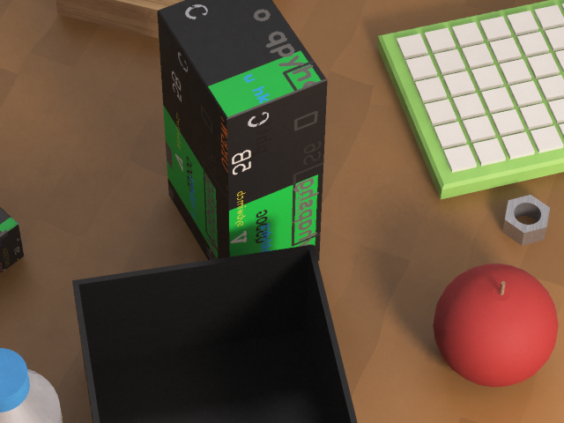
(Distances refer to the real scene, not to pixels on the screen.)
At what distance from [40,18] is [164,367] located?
287 mm

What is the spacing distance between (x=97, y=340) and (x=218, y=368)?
73 millimetres

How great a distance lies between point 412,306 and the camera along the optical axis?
3.697 feet

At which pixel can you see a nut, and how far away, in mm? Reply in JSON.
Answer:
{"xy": [529, 210], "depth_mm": 1162}

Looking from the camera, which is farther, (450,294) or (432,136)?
(432,136)

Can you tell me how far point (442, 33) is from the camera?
4.043 feet

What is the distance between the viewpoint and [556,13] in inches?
48.94

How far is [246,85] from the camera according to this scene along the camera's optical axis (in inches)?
39.59

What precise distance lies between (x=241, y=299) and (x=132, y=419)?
9.2 cm

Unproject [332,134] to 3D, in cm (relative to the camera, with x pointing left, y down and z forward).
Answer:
(-3.2, -4.9, 120.3)

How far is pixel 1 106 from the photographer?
3.984 ft

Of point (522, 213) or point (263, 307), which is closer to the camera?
point (263, 307)

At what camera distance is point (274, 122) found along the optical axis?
3.329 ft

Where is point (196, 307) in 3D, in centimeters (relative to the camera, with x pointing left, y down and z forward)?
(4.8, 5.4, 107.1)

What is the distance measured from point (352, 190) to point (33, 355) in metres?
0.224

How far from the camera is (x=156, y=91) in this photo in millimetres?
1223

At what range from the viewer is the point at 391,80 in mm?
1227

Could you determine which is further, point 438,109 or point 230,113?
point 438,109
